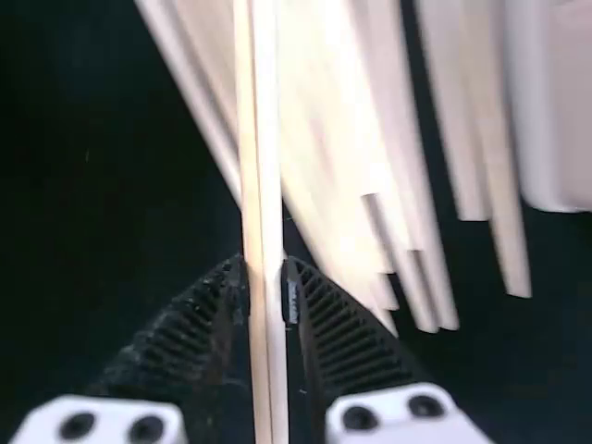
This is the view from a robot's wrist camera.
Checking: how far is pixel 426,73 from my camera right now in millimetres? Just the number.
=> 168
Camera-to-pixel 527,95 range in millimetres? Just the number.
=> 174
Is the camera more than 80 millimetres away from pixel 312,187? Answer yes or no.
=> yes
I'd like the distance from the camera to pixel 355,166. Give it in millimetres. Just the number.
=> 173
